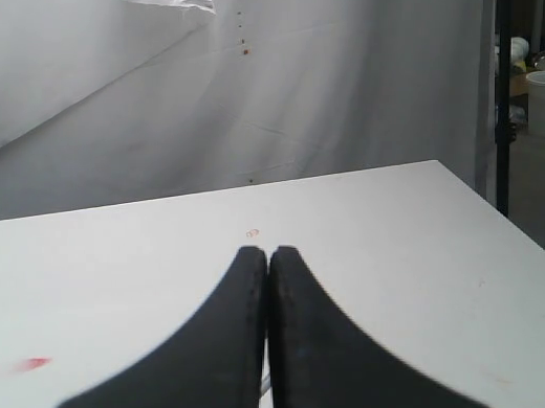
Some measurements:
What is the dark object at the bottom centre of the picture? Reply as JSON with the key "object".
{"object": "gripper fingers"}
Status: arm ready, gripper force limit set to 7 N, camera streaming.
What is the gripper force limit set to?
The gripper force limit is set to 7 N.
Is the separation between the black pole seen at (502, 73) and the camera under 480 mm? Yes or no?
no
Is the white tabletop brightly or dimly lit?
Brightly lit
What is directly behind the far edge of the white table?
A grey sheet or curtain
